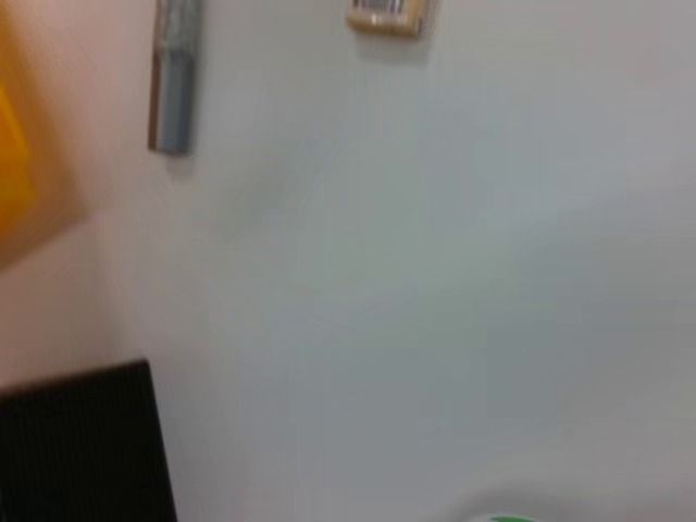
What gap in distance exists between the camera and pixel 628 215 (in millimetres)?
190

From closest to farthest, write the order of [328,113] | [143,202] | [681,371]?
[681,371] < [328,113] < [143,202]

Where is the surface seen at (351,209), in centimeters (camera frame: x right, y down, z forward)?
(0.4, -1.8, 21.7)

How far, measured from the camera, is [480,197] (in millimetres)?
203

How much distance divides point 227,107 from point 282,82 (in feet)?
0.071

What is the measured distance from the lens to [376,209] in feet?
0.702

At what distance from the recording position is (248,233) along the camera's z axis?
229 mm

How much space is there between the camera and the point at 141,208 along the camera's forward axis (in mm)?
243

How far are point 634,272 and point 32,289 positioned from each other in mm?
215

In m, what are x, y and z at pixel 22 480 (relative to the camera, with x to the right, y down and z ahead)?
(-0.085, 0.058, 0.178)

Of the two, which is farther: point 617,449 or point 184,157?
point 184,157

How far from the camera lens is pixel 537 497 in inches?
7.86

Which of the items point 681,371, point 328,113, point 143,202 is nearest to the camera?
point 681,371

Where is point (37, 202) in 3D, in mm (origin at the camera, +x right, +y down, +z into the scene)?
(-117, -24, 258)

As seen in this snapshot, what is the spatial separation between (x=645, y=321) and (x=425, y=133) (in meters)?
0.085

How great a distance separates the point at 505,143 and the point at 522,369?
6.9 centimetres

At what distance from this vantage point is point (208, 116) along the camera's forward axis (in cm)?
23.3

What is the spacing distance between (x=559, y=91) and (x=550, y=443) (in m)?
0.104

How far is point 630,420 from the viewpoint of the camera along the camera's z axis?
7.53 inches

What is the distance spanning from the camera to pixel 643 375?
19.0cm

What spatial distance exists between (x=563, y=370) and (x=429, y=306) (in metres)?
0.044

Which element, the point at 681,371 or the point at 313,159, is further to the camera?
the point at 313,159

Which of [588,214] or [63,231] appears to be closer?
[588,214]
